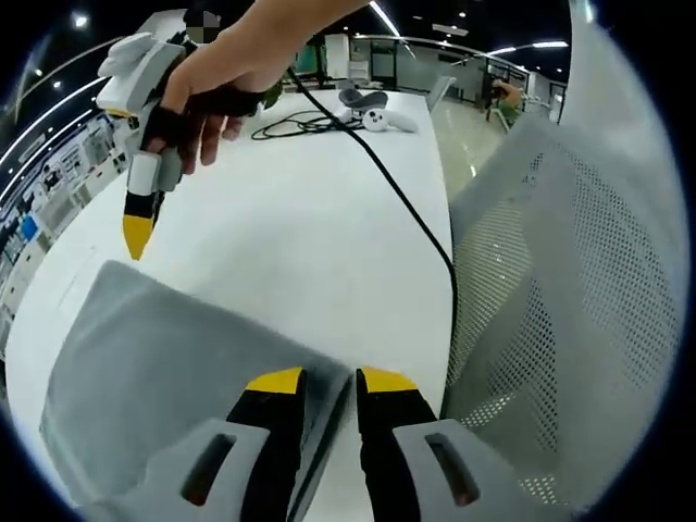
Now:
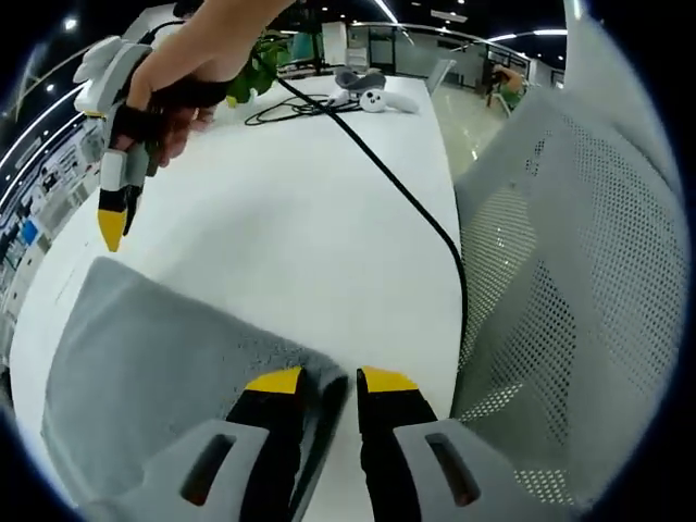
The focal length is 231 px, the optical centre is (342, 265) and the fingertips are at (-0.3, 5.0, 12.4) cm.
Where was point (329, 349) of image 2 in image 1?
[330, 350]
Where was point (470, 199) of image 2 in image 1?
[465, 218]
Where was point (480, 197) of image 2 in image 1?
[475, 216]
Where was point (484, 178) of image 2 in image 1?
[482, 196]
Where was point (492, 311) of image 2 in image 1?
[485, 322]
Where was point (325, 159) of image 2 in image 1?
[332, 178]
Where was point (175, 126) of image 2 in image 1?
[204, 134]
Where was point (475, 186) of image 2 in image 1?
[472, 204]
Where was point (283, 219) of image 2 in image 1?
[294, 234]
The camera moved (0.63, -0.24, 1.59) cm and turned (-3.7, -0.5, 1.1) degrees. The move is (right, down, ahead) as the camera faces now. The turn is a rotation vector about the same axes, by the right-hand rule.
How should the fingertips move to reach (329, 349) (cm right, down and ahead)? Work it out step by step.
In image 1: (330, 350)
Lens distortion: too large to triangulate
Estimated depth ≈ 13.3 cm
Right of the camera ≈ -0.8 cm
Down from the camera ≈ 5.1 cm
Offset = (right, down, depth) - fingertips = (-0.8, 5.1, 13.3) - (-0.3, 5.0, 12.4) = (-0.5, 0.1, 0.9) cm
If I closed now, would that point be between the fingertips? maybe
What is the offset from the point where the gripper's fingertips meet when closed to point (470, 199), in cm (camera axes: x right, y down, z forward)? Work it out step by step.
In image 1: (465, 218)
Lens distortion: too large to triangulate
Estimated depth ≈ 20.7 cm
Right of the camera ≈ 13.3 cm
Down from the camera ≈ -6.9 cm
Offset = (right, down, depth) - fingertips = (13.3, -6.9, 20.7) - (-0.3, 5.0, 12.4) = (13.6, -11.9, 8.3) cm
If I closed now, would that point be between the fingertips? no
